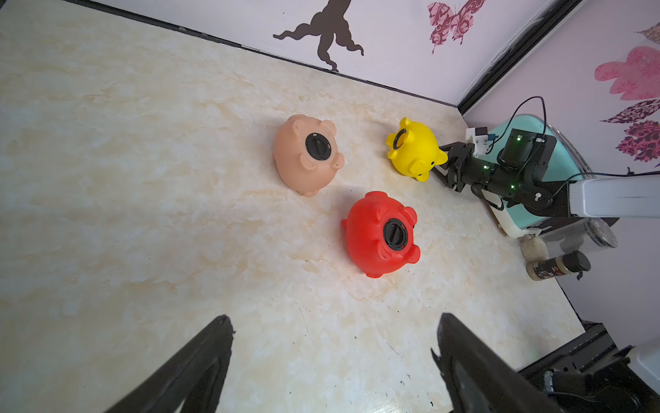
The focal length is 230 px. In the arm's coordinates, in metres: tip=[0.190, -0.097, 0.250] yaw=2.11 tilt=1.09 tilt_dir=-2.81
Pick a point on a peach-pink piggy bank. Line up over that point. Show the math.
Peach-pink piggy bank: at (308, 158)
Spot straight below the gripper: (260, 348)
Error right in the picture ≈ 0.020 m
Error up in the picture ≈ 0.217 m
Picture right, in the arm's axes = (cos(yaw), sin(yaw)) = (cos(2.11), sin(2.11)) = (-0.513, 0.858)
Picture up, in the arm's axes = (-sin(yaw), cos(yaw)) = (-0.858, -0.513)
Move = error right × picture right + error up × picture up = 0.020 × (-0.513, 0.858) + 0.217 × (-0.858, -0.513) = (-0.196, -0.094) m
New position = tip + move = (0.190, -0.097) + (-0.196, -0.094) = (-0.006, -0.191) m
Length of the move = √((-0.196)² + (-0.094)²) = 0.217 m
Lined up before the move (within 0.02 m)? 0.217 ≥ 0.02, so no
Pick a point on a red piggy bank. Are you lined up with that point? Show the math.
Red piggy bank: at (379, 224)
Spot straight below the gripper: (260, 348)
Error right in the picture ≈ 0.127 m
Error up in the picture ≈ 0.137 m
Picture right, in the arm's axes = (cos(yaw), sin(yaw)) = (cos(2.11), sin(2.11)) = (-0.513, 0.858)
Picture up, in the arm's axes = (-sin(yaw), cos(yaw)) = (-0.858, -0.513)
Move = error right × picture right + error up × picture up = 0.127 × (-0.513, 0.858) + 0.137 × (-0.858, -0.513) = (-0.183, 0.039) m
New position = tip + move = (0.190, -0.097) + (-0.183, 0.039) = (0.007, -0.058) m
Length of the move = √((-0.183)² + 0.039²) = 0.187 m
Lined up (within 0.02 m)? 0.187 ≥ 0.02, so no
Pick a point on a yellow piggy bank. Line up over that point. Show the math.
Yellow piggy bank: at (416, 154)
Spot straight below the gripper: (260, 348)
Error right in the picture ≈ 0.245 m
Error up in the picture ≈ 0.314 m
Picture right, in the arm's axes = (cos(yaw), sin(yaw)) = (cos(2.11), sin(2.11)) = (-0.513, 0.858)
Picture up, in the arm's axes = (-sin(yaw), cos(yaw)) = (-0.858, -0.513)
Move = error right × picture right + error up × picture up = 0.245 × (-0.513, 0.858) + 0.314 × (-0.858, -0.513) = (-0.395, 0.049) m
New position = tip + move = (0.190, -0.097) + (-0.395, 0.049) = (-0.205, -0.048) m
Length of the move = √((-0.395)² + 0.049²) = 0.398 m
Lined up before the move (within 0.02 m)? 0.398 ≥ 0.02, so no
